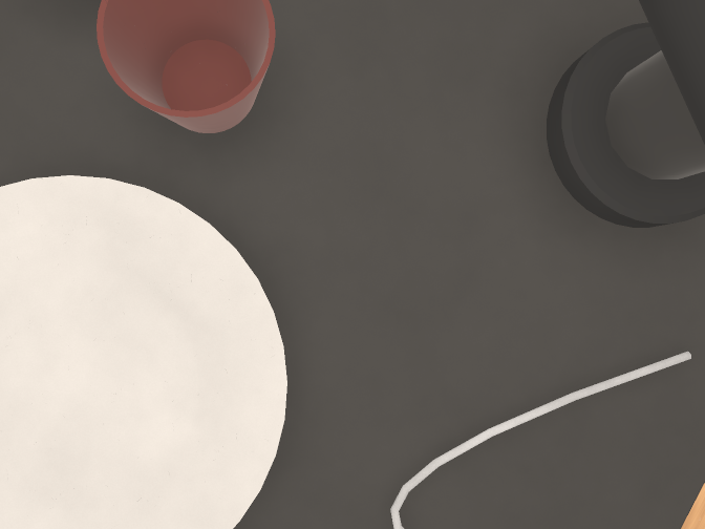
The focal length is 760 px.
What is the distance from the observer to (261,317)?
1.445 feet

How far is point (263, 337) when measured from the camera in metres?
0.441

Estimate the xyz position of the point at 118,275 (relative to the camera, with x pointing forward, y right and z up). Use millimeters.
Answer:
(446, -137, -6)

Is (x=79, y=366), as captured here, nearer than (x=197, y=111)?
No

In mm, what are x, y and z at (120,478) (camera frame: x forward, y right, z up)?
(441, -134, -123)

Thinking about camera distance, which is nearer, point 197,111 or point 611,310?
point 197,111

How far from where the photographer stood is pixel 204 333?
17.54 inches

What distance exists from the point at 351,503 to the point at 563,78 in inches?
11.35

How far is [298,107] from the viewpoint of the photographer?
0.463 metres

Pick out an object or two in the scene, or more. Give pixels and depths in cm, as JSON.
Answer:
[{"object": "plate", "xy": [81, 364], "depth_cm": 44.2}, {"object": "cup", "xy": [189, 56], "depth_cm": 45.4}]

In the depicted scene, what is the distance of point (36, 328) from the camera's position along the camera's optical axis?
1.446 ft

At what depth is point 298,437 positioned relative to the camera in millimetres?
455

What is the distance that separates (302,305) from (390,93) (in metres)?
0.141

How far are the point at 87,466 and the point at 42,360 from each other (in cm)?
6.6

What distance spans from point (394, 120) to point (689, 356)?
236 millimetres

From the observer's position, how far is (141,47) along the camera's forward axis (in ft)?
1.354

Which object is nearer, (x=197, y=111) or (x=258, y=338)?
(x=197, y=111)

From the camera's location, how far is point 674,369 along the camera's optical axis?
0.476m
